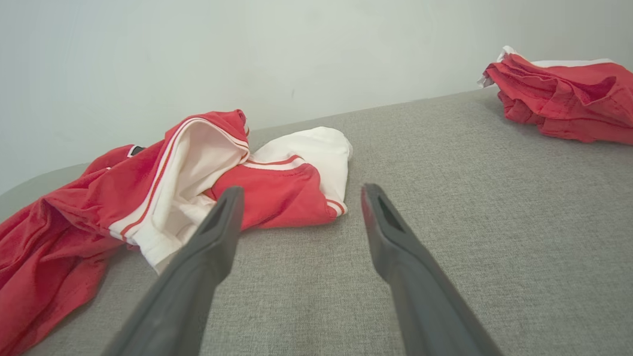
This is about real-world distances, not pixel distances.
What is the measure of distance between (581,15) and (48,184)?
0.945 m

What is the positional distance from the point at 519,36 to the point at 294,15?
40.1 centimetres

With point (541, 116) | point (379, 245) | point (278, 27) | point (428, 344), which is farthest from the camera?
point (278, 27)

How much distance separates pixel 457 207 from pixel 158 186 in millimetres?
236

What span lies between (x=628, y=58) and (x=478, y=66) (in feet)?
0.892

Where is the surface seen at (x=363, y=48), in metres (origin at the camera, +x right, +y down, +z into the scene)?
(0.088, -0.241, 0.551)

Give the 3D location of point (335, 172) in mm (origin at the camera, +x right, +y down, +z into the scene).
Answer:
(17, -5, 253)

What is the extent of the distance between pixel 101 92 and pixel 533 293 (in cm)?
79.8

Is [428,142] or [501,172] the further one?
[428,142]

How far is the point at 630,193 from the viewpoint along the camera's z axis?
7.95 inches

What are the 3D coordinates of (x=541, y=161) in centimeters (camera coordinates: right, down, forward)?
(19.2, -1.4, 24.8)

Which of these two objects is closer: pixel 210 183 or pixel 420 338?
pixel 420 338

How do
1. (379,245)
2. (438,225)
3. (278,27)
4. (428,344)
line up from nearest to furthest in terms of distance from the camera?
(428,344)
(379,245)
(438,225)
(278,27)

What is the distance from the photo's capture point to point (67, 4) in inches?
21.65

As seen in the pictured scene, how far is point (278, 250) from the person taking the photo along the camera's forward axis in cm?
22.3

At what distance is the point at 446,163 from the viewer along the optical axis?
0.889 ft

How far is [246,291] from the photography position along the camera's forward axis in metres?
0.200

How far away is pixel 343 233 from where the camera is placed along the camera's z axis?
0.737 feet

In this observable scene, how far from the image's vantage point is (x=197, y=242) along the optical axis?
0.082 m

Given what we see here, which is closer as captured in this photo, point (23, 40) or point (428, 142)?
point (428, 142)

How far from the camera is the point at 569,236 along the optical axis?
7.28 inches

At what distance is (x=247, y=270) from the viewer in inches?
8.43

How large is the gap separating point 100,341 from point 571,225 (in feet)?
1.083
